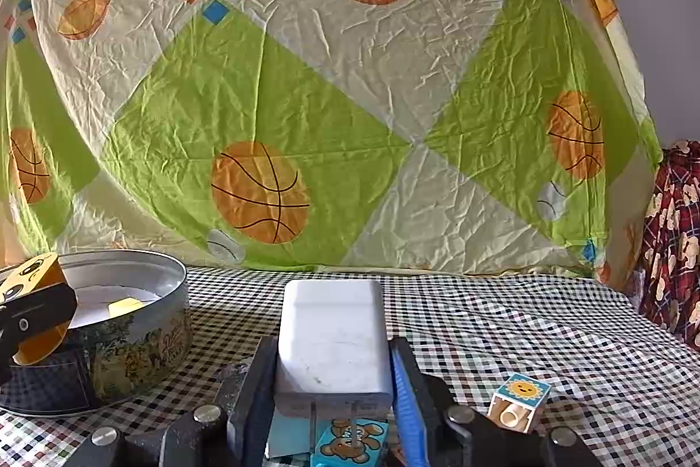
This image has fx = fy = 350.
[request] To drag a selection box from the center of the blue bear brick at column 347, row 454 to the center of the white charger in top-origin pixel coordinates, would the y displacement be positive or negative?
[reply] negative
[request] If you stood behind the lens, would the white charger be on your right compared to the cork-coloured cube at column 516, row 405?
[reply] no
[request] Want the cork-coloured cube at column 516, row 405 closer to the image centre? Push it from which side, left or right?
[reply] right
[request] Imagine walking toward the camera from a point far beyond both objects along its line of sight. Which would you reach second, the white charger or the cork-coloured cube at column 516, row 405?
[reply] the white charger
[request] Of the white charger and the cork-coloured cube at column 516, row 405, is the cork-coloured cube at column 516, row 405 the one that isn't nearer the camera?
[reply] yes
